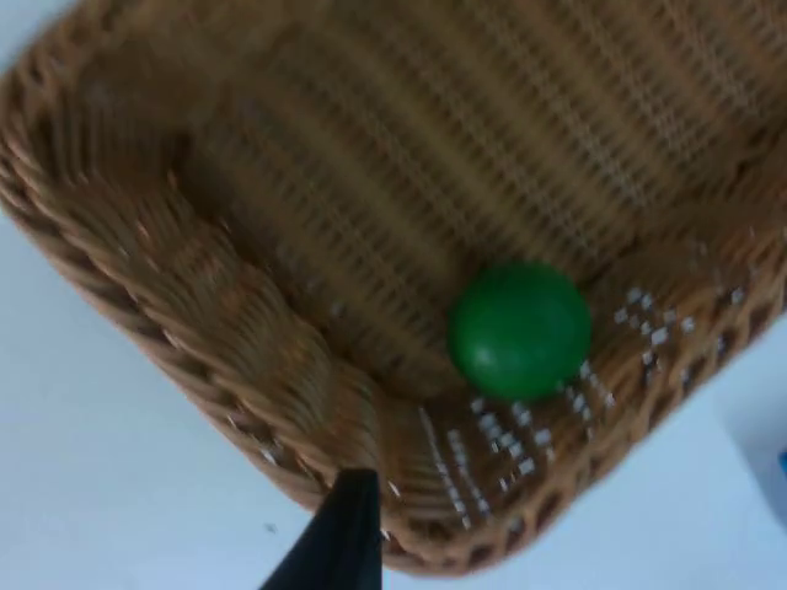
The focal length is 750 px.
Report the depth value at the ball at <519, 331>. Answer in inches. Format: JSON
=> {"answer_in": 8.6}
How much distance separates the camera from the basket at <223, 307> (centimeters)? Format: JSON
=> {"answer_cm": 22.9}
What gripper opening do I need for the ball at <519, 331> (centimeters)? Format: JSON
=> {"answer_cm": 4.1}
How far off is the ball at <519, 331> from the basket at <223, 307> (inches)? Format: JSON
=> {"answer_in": 3.5}
